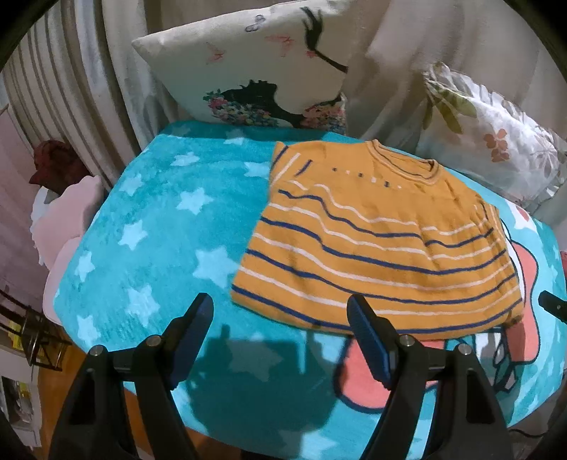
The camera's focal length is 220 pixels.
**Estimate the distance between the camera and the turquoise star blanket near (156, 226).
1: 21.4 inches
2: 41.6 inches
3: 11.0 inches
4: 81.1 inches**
3

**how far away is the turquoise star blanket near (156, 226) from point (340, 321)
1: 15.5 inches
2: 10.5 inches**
2

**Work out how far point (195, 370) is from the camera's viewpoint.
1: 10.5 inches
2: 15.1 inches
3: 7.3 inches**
3

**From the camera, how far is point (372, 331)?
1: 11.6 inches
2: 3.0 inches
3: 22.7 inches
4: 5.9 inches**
2

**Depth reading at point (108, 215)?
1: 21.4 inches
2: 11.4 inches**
2

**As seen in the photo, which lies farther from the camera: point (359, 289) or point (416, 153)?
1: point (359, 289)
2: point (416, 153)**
2

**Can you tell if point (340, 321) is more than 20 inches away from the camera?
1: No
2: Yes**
1

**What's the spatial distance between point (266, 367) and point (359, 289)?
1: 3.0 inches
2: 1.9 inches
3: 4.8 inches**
3

